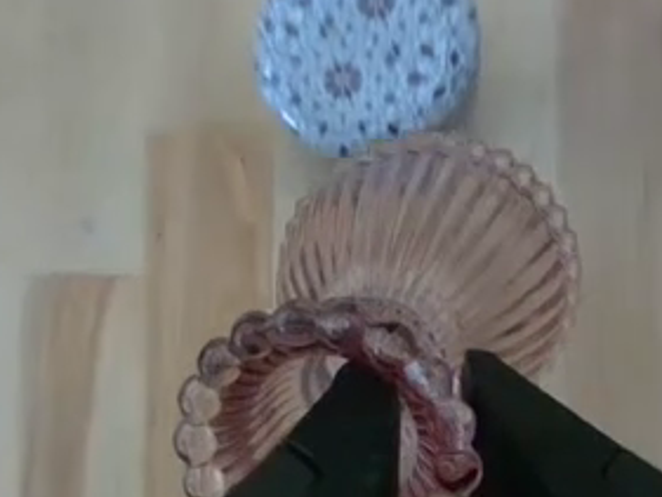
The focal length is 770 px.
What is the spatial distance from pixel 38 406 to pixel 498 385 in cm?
21.2

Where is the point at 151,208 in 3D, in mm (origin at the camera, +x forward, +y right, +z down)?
(259, -60, -13)

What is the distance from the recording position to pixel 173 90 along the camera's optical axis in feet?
0.850

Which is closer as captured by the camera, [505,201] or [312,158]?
[505,201]

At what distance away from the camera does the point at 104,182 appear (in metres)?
0.262

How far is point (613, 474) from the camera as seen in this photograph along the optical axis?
68 mm

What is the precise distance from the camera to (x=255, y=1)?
0.256m

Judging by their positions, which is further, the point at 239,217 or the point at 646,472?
the point at 239,217

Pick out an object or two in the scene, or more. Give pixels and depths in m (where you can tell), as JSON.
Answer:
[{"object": "ribbed pink glass candle holder", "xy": [427, 262]}, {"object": "blue-patterned tin", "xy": [363, 12], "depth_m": 0.207}]

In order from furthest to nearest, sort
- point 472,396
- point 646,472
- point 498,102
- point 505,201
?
point 498,102 > point 505,201 > point 472,396 > point 646,472

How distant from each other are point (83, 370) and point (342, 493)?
21.4cm

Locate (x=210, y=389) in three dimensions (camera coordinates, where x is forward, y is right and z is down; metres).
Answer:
(0.104, -0.016, 0.019)

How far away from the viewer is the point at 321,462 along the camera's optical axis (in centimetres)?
7.2

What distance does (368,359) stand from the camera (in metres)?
0.105

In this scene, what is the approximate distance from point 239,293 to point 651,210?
13.5 centimetres

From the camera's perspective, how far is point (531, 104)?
0.242m

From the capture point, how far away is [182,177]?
0.258m

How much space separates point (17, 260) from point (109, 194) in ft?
0.131
